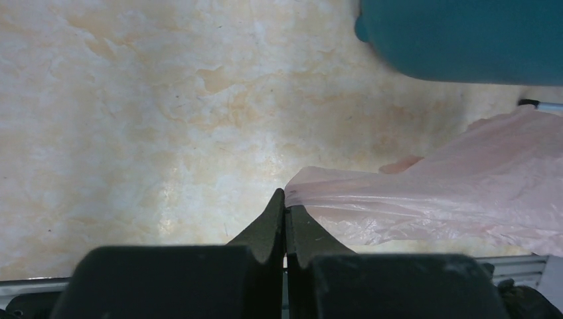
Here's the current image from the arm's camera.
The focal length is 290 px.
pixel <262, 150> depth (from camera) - 368 mm
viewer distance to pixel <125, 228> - 326 mm
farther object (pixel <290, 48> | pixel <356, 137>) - pixel <356, 137>
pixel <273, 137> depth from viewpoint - 370 mm
